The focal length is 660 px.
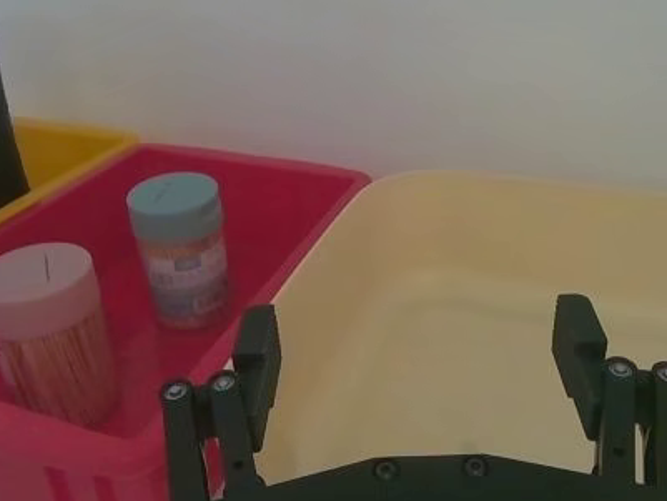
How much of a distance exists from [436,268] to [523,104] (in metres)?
0.116

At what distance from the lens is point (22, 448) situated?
0.783 feet

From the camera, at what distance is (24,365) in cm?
30.4

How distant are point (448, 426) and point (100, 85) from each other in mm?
373

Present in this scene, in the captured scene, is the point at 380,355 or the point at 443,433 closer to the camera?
the point at 443,433

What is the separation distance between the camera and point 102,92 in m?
0.518

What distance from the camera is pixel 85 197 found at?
1.378ft

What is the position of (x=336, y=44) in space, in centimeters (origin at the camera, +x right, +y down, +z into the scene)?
(0.2, -13.4, 41.5)

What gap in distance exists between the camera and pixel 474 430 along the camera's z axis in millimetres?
321

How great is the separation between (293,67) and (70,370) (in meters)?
0.237

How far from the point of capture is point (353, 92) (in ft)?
1.409

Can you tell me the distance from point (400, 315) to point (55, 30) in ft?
1.133

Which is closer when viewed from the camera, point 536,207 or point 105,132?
point 536,207

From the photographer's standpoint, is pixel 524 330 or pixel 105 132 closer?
pixel 524 330

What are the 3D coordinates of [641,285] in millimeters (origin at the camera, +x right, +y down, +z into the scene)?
(180, 21, 370)

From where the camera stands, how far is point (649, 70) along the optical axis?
0.338m

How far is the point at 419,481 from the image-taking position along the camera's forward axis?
116mm

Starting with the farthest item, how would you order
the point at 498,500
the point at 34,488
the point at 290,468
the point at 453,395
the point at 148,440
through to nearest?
the point at 453,395, the point at 290,468, the point at 34,488, the point at 148,440, the point at 498,500

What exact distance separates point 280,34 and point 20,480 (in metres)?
0.295

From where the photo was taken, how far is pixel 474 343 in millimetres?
369

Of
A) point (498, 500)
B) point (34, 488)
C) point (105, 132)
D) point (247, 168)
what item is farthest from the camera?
point (105, 132)

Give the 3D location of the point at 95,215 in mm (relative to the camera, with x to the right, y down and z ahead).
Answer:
(-150, -23, 429)

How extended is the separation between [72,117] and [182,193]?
9.14 inches
